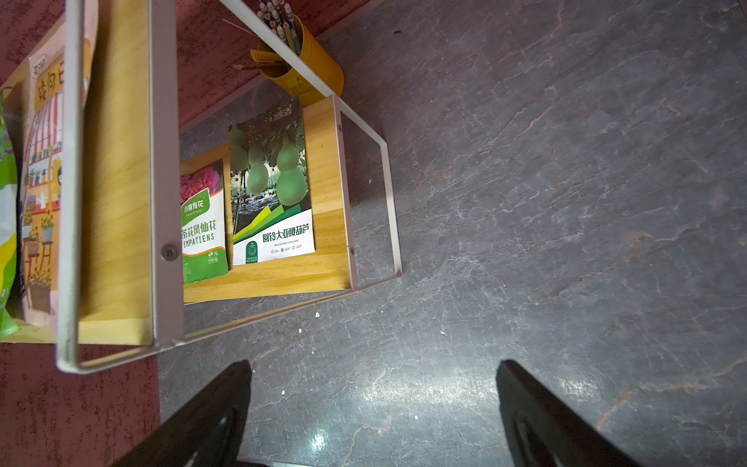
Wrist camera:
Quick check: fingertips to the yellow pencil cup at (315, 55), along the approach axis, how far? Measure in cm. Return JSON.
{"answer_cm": 40.7}
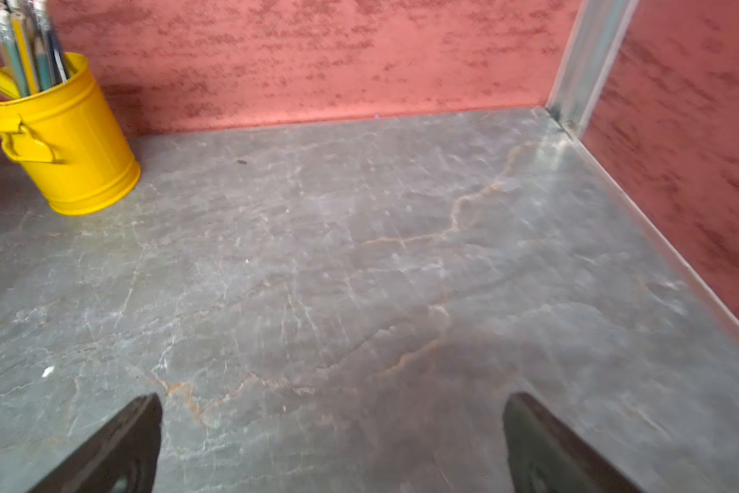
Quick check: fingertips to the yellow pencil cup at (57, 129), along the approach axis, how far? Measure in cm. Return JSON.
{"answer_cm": 24.0}
